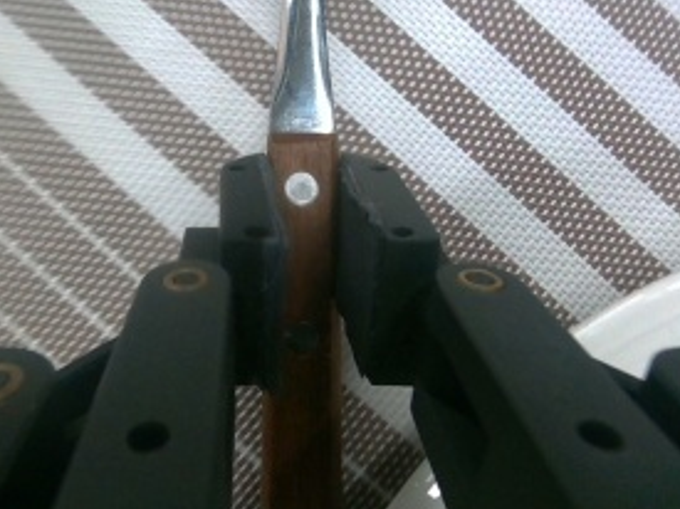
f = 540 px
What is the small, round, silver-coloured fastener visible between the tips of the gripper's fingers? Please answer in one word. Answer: Rivet
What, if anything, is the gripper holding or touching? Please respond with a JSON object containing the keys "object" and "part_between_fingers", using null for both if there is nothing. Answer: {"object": "utensil with a brown wooden handle and a metal neck", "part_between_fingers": "handle"}
how far the spot at (305, 263) from the surface at (176, 18)
[metres] Answer: Looks like 0.062 metres.
Is the distance from the camera to the spot at (305, 263) smaller than the distance from the camera to the surface at (364, 11)? Answer: Yes
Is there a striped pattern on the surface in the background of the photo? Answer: Yes, the surface has a striped pattern.
